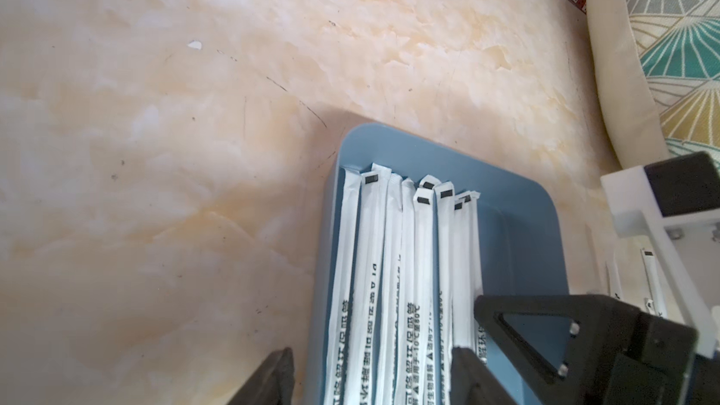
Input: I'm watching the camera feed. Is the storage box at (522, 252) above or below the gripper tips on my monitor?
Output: Above.
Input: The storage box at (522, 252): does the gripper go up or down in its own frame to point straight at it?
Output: Down.
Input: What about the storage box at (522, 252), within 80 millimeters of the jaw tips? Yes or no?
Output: No.
